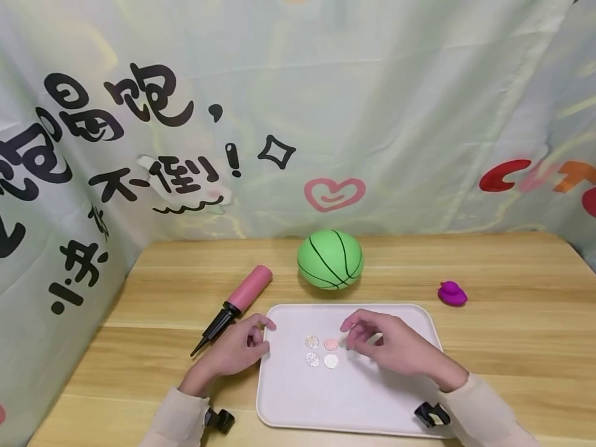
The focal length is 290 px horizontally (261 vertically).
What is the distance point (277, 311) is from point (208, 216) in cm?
29.5

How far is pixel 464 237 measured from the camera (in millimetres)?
698

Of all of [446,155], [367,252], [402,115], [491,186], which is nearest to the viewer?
[402,115]

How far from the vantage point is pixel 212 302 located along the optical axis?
2.042 feet

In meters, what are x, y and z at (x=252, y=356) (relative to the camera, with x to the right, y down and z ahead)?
(-0.077, 0.246, 0.481)

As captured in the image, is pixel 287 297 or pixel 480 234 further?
pixel 480 234

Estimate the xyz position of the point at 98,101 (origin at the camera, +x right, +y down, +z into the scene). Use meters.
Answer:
(-0.329, -0.223, 0.457)

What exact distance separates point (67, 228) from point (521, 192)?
0.84 metres

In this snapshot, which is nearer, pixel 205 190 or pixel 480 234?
pixel 205 190

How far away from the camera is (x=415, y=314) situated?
1.805 feet

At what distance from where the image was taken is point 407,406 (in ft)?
1.43

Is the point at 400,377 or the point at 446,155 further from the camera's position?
the point at 446,155

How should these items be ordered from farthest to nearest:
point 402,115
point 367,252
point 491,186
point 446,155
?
point 367,252, point 491,186, point 446,155, point 402,115

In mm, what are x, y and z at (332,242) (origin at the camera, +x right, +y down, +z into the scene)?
(65, 41, 560)

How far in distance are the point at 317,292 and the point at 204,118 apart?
432mm

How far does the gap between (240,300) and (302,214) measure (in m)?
0.25

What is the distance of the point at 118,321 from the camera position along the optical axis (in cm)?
60.6

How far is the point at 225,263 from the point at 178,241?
6.92 inches

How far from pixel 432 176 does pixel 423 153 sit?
0.209 ft

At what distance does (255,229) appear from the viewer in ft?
2.38

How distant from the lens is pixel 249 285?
0.60 m

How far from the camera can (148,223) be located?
71.1 centimetres

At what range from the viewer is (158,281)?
0.68 meters
